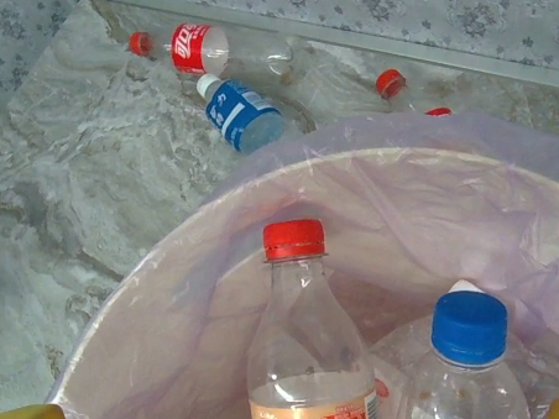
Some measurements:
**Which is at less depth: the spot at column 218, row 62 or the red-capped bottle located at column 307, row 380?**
The red-capped bottle located at column 307, row 380

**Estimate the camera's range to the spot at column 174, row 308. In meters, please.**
0.232 m

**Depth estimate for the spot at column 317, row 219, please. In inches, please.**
9.4 in

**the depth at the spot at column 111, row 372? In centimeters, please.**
21.5 cm

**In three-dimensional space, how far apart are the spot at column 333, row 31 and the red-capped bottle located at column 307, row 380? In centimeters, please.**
53.7 cm

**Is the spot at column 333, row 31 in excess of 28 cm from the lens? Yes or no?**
Yes

